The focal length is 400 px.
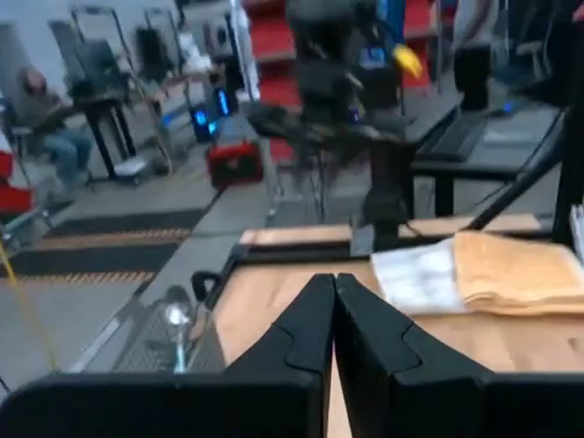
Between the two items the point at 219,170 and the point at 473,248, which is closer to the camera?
the point at 473,248

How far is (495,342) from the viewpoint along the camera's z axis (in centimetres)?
62.6

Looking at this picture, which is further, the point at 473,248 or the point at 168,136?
the point at 168,136

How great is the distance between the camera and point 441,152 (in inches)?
47.52

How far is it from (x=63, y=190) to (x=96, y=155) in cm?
54.8

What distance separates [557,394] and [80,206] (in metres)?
4.639

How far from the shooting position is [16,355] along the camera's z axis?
2.121 meters

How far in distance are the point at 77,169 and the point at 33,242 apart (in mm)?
1252

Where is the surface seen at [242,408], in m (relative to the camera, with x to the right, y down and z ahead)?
(-0.004, 0.017, 0.035)

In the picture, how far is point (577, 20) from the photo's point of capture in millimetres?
629

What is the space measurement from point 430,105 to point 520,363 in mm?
1165

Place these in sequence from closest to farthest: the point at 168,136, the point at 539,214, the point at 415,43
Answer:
the point at 539,214
the point at 415,43
the point at 168,136

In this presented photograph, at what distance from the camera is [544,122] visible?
137.4cm

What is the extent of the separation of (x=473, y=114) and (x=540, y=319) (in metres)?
1.066

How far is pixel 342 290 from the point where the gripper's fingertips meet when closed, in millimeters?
18

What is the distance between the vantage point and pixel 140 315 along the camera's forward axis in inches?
21.25

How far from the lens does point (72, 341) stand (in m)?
2.159

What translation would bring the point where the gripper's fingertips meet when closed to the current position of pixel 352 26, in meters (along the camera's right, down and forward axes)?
(0.053, -0.231, 0.321)

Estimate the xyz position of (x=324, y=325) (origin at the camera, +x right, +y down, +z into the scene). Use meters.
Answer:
(0.006, 0.020, 0.072)

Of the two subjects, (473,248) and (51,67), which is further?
(51,67)

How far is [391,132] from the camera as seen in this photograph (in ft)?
1.462

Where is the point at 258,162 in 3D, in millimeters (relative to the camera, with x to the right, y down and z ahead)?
(-328, -556, 3912)

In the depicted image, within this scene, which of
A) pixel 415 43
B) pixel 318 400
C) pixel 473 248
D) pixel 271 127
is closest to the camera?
pixel 318 400

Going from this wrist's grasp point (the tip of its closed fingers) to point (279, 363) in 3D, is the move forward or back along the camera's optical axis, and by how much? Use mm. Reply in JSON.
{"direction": "back", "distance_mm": 50}

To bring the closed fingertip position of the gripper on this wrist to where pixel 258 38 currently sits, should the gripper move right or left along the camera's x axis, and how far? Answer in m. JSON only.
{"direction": "left", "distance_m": 0.228}

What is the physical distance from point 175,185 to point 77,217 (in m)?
0.992

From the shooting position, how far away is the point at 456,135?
1316 mm
